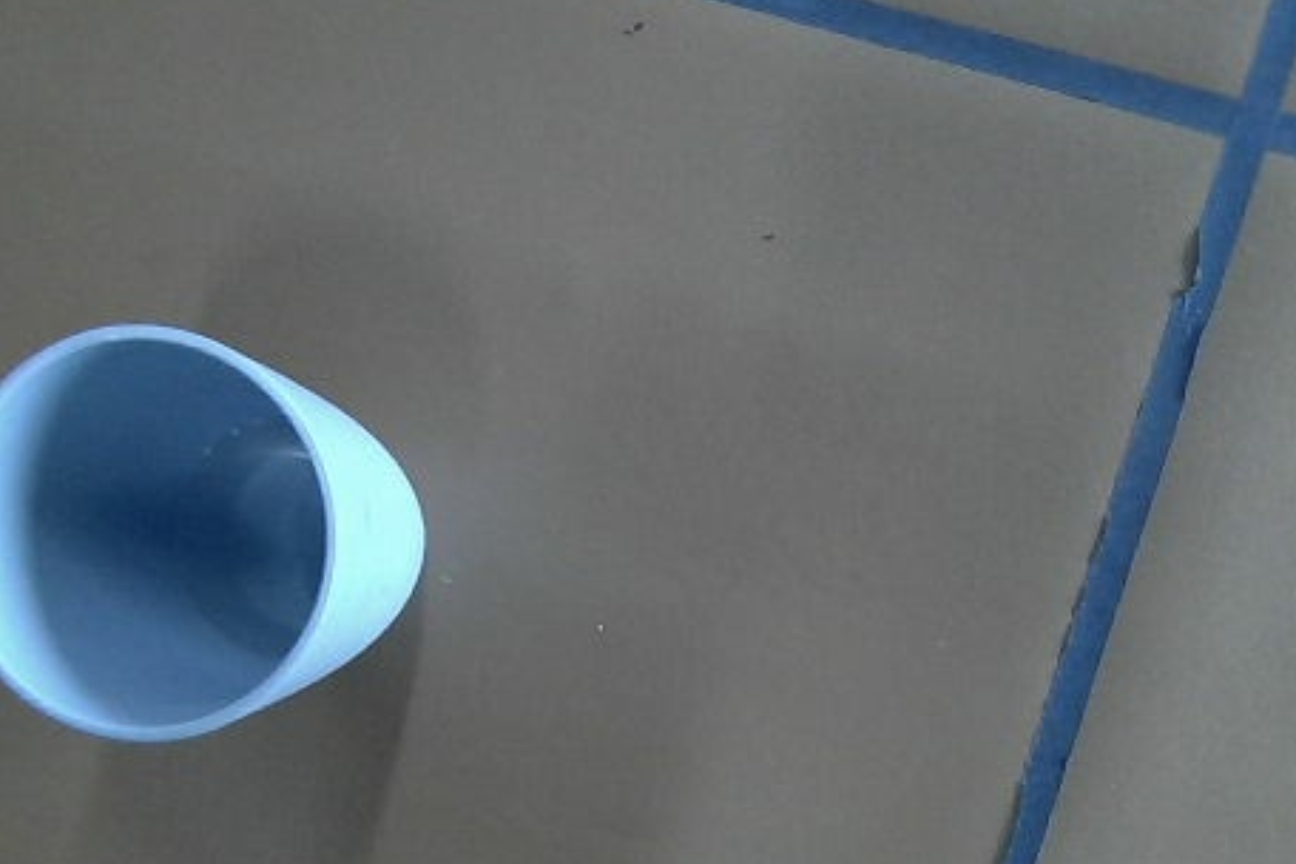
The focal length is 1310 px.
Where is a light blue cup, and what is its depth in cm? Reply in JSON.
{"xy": [183, 538], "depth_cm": 33.2}
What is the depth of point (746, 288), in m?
0.343
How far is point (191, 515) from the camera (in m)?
0.332
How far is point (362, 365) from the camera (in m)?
0.351
